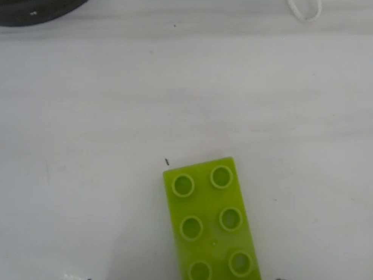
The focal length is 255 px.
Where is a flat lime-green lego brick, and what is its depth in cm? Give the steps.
Position in the image: (215, 249)
Opposite edges: (178, 257), (253, 241)
Apparent span = √((253 − 178)² + (257 − 241)²) = 77 px
Actual span ≈ 3.1 cm
Depth = focal length × actual span ÷ apparent span = 255 × 3.1 ÷ 77 = 10.3 cm
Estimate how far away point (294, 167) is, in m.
0.12
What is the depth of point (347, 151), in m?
0.12
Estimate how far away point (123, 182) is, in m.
0.12
